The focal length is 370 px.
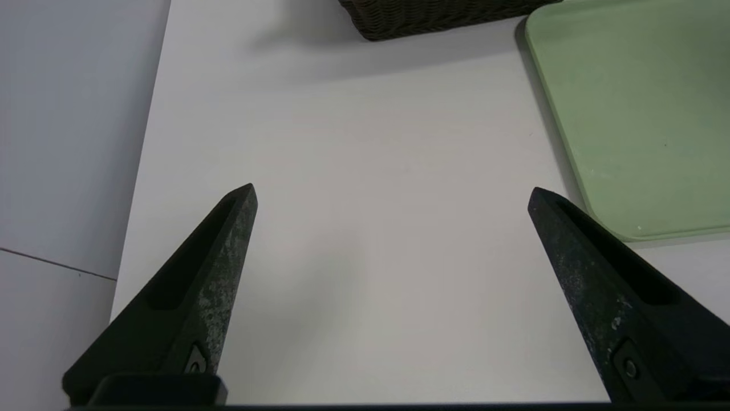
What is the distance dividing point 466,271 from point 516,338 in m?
0.062

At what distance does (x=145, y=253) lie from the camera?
0.351 metres

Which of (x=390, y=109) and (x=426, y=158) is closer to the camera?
(x=426, y=158)

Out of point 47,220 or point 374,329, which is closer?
point 374,329

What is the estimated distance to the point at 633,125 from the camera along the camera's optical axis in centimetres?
33.4

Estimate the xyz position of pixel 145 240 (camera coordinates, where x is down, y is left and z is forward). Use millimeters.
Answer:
(31, 213, 356)

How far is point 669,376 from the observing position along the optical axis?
0.066 m

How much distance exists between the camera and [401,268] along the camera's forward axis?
12.31 inches

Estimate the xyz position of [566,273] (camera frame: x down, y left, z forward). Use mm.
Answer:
(18, -56, 101)

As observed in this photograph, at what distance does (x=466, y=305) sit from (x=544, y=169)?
0.144 m

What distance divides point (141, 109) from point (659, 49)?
0.566 m

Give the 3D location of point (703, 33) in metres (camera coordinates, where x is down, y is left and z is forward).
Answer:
(-0.173, -0.335, 0.361)

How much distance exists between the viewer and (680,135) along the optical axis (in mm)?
324

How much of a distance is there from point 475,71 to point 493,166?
0.115 metres

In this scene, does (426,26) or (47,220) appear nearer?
(47,220)

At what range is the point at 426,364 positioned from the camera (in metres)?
0.281

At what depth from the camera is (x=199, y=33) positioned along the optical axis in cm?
46.5

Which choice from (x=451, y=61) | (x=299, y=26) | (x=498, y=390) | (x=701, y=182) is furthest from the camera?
(x=299, y=26)

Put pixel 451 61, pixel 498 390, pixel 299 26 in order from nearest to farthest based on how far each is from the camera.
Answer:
1. pixel 498 390
2. pixel 451 61
3. pixel 299 26

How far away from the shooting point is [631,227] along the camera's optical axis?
299 mm

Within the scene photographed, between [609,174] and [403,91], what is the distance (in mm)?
208

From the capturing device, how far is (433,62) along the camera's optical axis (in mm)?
396

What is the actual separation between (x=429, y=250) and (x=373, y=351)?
9.4 centimetres
